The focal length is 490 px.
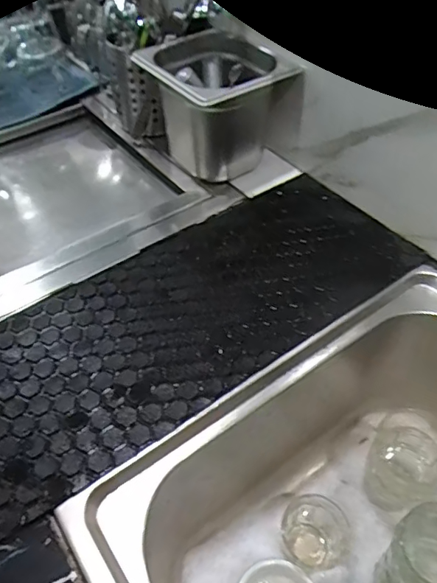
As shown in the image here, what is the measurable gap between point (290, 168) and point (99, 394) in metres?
0.459

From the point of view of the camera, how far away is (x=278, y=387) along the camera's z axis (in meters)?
0.505

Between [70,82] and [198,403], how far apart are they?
79.0 cm

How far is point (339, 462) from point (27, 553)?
40.4cm

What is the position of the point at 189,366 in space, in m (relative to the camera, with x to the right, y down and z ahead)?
(-0.029, 0.077, 0.503)

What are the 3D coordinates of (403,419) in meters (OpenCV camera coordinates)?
(0.218, 0.151, 0.581)

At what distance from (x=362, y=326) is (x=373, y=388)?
125 millimetres

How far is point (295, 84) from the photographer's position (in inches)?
26.51

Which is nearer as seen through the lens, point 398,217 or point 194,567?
point 194,567

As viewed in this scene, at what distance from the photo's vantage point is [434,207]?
598 mm

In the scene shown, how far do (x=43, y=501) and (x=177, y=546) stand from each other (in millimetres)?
209

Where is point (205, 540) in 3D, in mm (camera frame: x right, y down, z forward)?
(-16, 294, 580)

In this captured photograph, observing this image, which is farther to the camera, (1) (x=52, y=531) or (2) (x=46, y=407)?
(2) (x=46, y=407)

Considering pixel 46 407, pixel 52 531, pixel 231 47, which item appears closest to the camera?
pixel 52 531

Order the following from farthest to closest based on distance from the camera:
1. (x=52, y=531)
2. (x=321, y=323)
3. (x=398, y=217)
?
(x=398, y=217) > (x=321, y=323) > (x=52, y=531)

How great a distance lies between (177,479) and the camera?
0.549 m

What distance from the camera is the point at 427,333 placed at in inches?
22.68

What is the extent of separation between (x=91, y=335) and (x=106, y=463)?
14.9 cm

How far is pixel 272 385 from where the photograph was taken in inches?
19.78

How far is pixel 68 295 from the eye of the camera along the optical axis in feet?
1.893

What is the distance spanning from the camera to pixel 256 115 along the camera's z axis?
2.296 ft

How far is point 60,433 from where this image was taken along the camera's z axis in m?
0.453

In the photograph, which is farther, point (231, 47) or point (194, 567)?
point (231, 47)
